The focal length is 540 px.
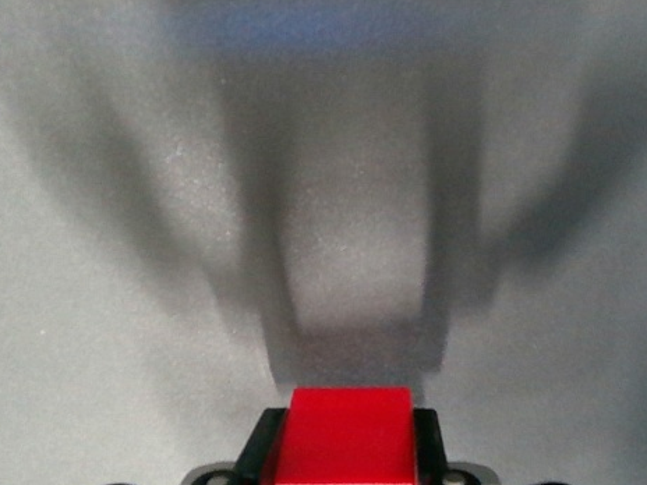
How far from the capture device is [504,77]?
113mm

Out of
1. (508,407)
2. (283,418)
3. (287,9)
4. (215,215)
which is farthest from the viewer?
(508,407)

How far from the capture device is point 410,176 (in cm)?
12.6

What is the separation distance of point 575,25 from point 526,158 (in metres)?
0.030

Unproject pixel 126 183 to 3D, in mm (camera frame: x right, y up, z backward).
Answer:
(-43, 13, -123)

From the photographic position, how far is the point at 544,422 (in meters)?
0.189

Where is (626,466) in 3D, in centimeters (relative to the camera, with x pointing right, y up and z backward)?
(12.7, -9.4, -21.2)

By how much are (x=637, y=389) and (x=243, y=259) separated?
0.485 ft

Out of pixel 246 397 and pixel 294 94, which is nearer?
pixel 294 94

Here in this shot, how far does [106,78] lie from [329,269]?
0.066 m

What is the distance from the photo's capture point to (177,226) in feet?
0.426

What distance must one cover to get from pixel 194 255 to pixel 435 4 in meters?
0.079

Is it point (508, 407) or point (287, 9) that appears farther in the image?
point (508, 407)

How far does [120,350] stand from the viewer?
0.498 feet

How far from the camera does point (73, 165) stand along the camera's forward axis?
119mm

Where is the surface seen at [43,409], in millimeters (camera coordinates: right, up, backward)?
(-82, -49, -163)

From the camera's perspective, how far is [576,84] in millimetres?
114

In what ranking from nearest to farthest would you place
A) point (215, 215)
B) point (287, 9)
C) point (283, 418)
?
point (287, 9), point (215, 215), point (283, 418)

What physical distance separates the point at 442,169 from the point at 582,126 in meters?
0.034

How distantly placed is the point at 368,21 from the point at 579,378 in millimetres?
138

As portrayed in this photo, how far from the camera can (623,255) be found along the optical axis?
5.69 inches

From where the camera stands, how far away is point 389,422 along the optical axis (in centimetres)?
14.1

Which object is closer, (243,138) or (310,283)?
(243,138)
